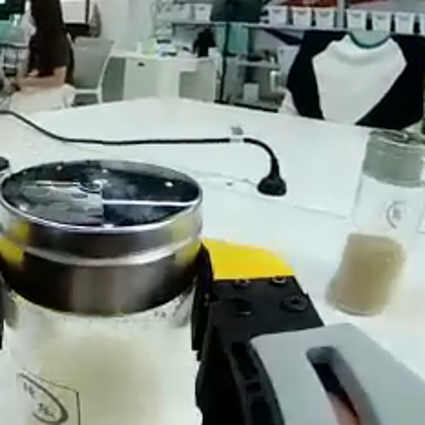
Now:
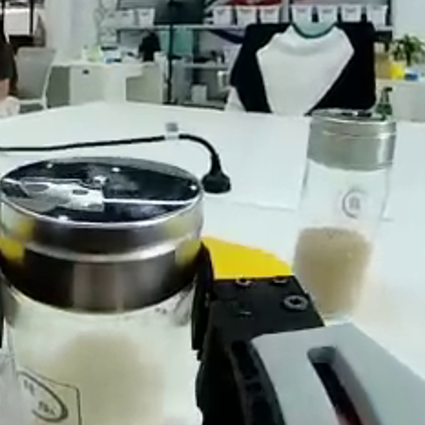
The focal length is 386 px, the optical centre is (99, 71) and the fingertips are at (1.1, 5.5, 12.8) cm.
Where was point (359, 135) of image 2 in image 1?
[407, 157]
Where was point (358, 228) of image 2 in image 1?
[397, 238]
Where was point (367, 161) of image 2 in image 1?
[412, 179]
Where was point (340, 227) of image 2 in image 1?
[382, 235]
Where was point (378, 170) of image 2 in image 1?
[420, 187]
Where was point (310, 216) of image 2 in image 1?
[358, 222]
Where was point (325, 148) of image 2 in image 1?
[378, 165]
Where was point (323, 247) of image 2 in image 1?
[366, 252]
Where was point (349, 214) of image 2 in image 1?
[391, 224]
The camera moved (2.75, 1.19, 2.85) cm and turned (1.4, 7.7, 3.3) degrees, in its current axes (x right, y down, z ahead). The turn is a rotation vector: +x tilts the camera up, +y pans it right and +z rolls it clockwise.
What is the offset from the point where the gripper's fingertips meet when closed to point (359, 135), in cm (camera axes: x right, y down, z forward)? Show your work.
In image 1: (407, 157)
Lens distortion: too large to triangulate
Depth ≈ 16.1 cm
Right of the camera ≈ 13.2 cm
Down from the camera ≈ 3.3 cm
Offset = (right, down, depth) - fingertips = (13.2, 3.3, 16.1) - (1.1, 5.5, 12.8) = (12.1, -2.2, 3.3) cm
Is that point where the fingertips would close? no
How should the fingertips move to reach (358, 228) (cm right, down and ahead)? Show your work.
In image 1: (397, 238)
Lens distortion: too large to triangulate
Depth ≈ 16.1 cm
Right of the camera ≈ 14.0 cm
Down from the camera ≈ 8.6 cm
Offset = (right, down, depth) - fingertips = (14.0, 8.6, 16.1) - (1.1, 5.5, 12.8) = (12.9, 3.1, 3.3) cm
Is that point where the fingertips would close? no
